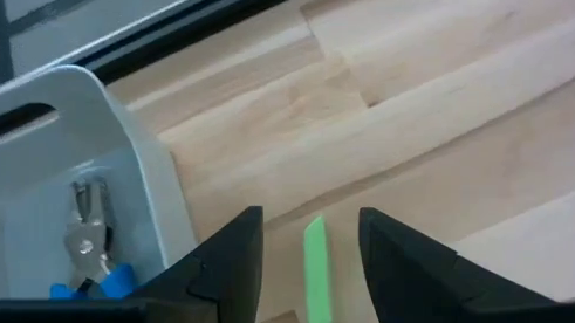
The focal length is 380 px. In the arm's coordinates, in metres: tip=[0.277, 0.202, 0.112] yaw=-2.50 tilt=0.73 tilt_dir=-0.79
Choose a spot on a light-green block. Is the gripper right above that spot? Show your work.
Light-green block: at (316, 275)
Going straight down, the gripper lands at: (319, 257)
Gap right in the picture ≈ -0.001 m
Gap up in the picture ≈ -0.008 m
Picture right, in the arm's axes = (cos(yaw), sin(yaw)) = (cos(-2.50), sin(-2.50)) = (-0.801, -0.598)
Picture up, in the arm's axes = (-sin(yaw), cos(yaw)) = (0.598, -0.801)
Move = gap right × picture right + gap up × picture up = -0.001 × (-0.801, -0.598) + (-0.008) × (0.598, -0.801) = (-0.004, 0.007) m
New position = tip + move = (0.277, 0.202) + (-0.004, 0.007) = (0.273, 0.209) m
Length of the move = √((-0.004)² + 0.007²) = 0.008 m
Lined up (within 0.02 m)? 0.008 < 0.02, so yes
